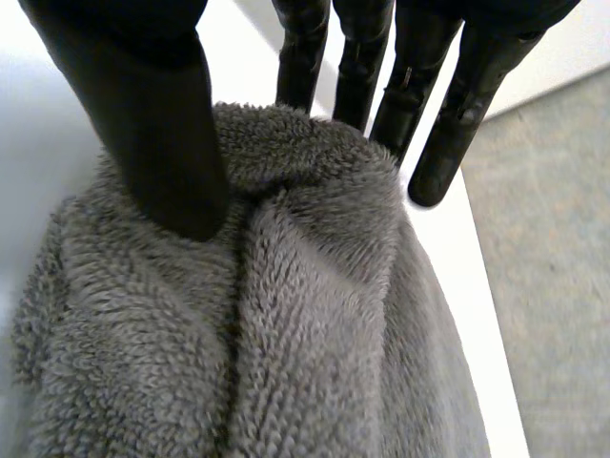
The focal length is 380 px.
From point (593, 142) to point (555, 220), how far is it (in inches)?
6.35

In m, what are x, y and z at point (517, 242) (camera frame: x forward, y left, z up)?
(0.659, -0.381, -0.030)

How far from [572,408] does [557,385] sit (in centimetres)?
3.3

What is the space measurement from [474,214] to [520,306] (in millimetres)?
199

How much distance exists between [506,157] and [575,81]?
191 millimetres

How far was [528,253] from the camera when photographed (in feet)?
2.100

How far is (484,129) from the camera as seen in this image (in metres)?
0.812

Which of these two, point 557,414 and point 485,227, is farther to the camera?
point 485,227

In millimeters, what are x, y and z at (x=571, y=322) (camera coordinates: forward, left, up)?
(556, -404, -145)

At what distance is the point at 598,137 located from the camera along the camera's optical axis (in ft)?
2.148

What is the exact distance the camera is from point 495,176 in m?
0.746

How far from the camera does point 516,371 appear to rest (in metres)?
0.572

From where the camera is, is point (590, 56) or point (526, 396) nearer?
point (526, 396)

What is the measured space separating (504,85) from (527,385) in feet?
1.788

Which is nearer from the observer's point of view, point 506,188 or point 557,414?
point 557,414

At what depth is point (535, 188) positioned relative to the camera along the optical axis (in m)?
0.683

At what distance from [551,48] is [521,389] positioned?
0.586 metres

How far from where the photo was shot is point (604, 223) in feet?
1.928

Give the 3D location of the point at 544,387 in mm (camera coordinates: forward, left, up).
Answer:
(541, -354, -236)

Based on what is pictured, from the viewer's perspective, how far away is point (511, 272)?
643 millimetres

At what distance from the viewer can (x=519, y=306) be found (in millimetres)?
611
